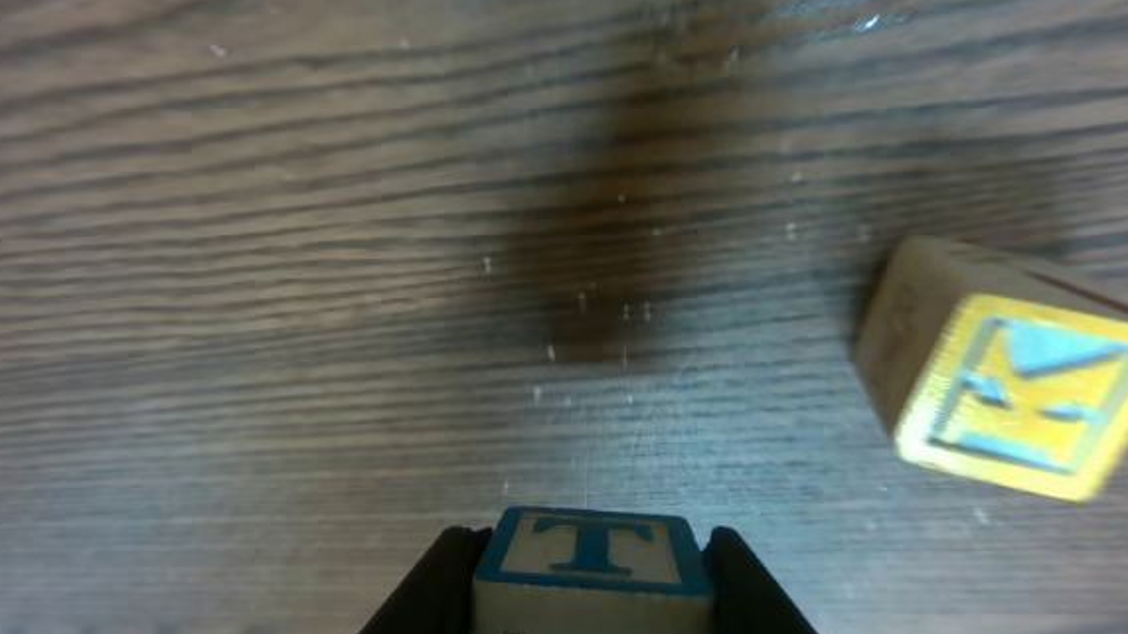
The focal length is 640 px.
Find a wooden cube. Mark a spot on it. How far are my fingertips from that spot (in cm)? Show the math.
Where the fingertips would meet: at (567, 566), depth ≈ 9.5 cm
Wooden cube: at (1016, 366), depth ≈ 9.2 cm
Ahead = object depth - fingertip depth = 9.2 - 9.5 = -0.3 cm
Right of the fingertips ≈ 6.5 cm
Down from the fingertips ≈ -3.0 cm
Straight-line distance = sqrt(ahead^2 + right^2 + down^2) = sqrt((-0.3)^2 + 6.5^2 + (-3.0)^2) = 7.2 cm
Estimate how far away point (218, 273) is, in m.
0.142
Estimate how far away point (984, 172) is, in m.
0.109
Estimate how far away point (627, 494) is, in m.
0.149
